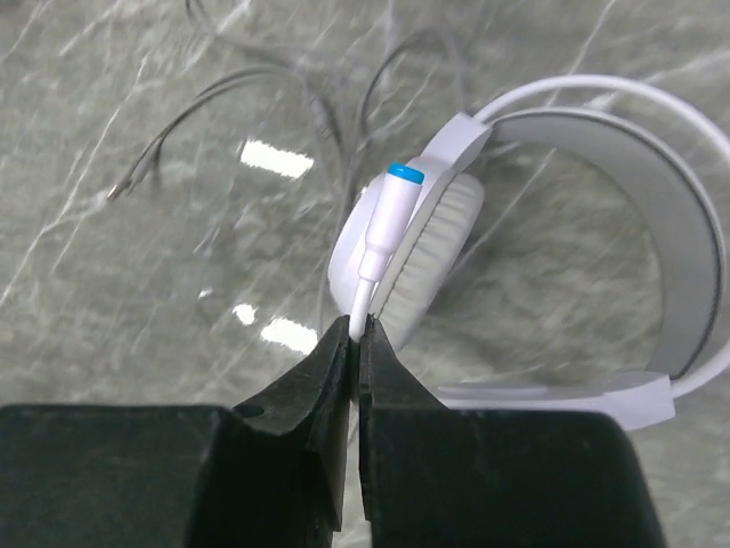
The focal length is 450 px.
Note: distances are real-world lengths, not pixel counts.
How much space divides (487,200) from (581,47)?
0.368 feet

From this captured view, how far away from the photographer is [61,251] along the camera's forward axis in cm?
38.3

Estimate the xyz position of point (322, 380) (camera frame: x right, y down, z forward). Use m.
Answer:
(-0.010, 0.022, 0.092)

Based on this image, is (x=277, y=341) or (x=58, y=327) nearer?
(x=277, y=341)

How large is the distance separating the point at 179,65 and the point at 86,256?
0.177 metres

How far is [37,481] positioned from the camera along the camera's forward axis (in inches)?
1.21

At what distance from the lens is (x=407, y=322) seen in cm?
21.3

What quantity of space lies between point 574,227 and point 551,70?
103 mm

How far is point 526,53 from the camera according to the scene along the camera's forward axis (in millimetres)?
292

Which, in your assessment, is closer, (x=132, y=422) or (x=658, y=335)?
(x=132, y=422)

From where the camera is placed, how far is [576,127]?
0.929 feet

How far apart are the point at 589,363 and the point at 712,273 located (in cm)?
8.9

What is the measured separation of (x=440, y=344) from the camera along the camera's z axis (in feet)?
1.011

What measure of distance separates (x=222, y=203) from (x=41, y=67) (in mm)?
215

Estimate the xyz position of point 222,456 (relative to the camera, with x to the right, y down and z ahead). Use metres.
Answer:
(-0.011, 0.014, 0.033)

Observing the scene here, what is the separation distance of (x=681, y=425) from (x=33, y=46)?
1.890 feet

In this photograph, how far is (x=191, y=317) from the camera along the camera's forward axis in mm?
354

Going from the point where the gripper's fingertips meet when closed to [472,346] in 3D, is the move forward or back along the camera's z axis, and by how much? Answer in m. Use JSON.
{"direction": "forward", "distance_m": 0.154}

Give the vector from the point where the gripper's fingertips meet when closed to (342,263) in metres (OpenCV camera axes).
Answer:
(-0.010, -0.023, 0.074)

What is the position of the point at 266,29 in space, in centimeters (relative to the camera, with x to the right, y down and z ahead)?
(-8.0, -18.2, 33.4)

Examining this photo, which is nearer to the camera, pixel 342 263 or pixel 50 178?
pixel 342 263

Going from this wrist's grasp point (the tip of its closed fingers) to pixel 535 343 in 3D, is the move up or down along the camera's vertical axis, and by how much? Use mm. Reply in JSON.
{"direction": "down", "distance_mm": 28}

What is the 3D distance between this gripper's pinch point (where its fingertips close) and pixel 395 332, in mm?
68

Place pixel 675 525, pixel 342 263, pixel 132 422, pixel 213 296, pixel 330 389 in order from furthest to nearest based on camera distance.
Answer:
1. pixel 213 296
2. pixel 675 525
3. pixel 342 263
4. pixel 330 389
5. pixel 132 422

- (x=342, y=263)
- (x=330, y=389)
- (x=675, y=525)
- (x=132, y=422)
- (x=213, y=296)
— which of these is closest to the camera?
(x=132, y=422)

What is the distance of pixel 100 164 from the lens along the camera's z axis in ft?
1.219

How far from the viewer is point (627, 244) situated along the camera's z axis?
0.280 metres
